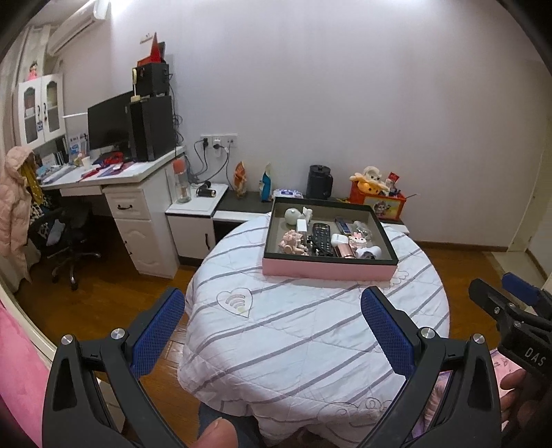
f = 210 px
Relative to the camera, the spot at pixel (x=282, y=191) is deeper than the spot at pixel (x=157, y=235) by 0.30m.
From the viewpoint of this photo, the spot at pixel (x=400, y=121) is 1.07m away.
The spot at pixel (x=299, y=89) is at a depth of 1.06m.
The depth of the spot at pixel (x=130, y=293) is 1.15m.
From the viewpoint of this photo, the spot at pixel (x=188, y=267) is 1.39m away.
